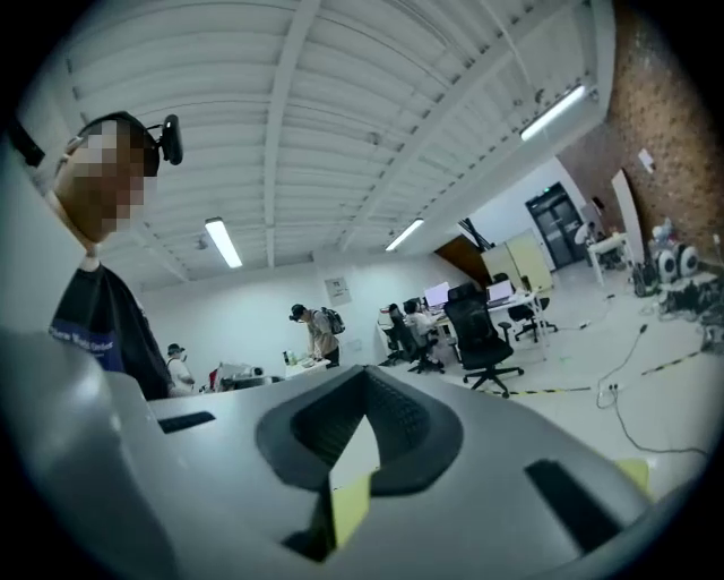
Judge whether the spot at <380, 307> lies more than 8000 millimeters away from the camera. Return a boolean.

False

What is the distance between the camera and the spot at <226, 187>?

145 centimeters

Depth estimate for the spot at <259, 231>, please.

242 centimeters

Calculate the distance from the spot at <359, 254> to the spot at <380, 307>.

145 centimeters

